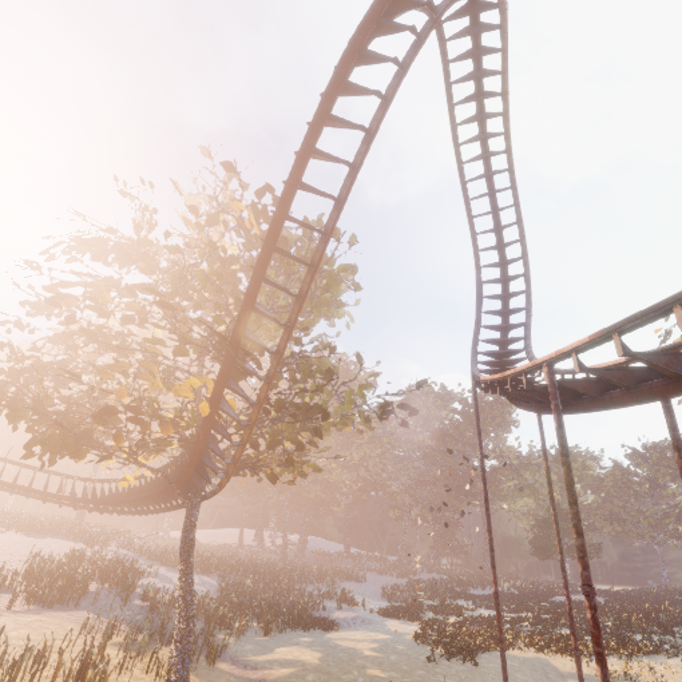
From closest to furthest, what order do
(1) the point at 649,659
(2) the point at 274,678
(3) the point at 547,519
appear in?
1. (2) the point at 274,678
2. (1) the point at 649,659
3. (3) the point at 547,519

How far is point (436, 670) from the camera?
1804 centimetres

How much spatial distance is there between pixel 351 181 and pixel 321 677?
736 inches

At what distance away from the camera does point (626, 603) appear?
125 ft

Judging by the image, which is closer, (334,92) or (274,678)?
(334,92)

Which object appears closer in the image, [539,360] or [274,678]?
[539,360]

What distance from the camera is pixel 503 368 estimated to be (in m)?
17.1

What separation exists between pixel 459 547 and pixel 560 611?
35154 mm

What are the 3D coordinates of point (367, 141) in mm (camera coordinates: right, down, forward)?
(630, -5066, 11360)

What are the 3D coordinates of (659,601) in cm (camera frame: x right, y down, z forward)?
(3013, 2478, 4009)

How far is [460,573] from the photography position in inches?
2480

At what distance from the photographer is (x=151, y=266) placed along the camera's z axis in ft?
54.8

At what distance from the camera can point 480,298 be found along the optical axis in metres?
20.4

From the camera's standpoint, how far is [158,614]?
20.7m

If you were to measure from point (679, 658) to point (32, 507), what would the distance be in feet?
278

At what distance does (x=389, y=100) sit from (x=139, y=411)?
452 inches

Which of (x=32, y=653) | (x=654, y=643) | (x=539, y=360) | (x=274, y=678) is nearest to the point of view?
(x=539, y=360)

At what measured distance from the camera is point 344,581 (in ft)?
166

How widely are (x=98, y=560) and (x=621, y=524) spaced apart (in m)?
65.8

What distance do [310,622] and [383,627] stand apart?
15.3ft

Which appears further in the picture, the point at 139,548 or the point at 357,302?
the point at 139,548

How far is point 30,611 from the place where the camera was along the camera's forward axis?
16999mm

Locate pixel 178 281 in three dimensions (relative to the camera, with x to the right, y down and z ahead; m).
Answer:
(-5.44, -1.93, 14.19)
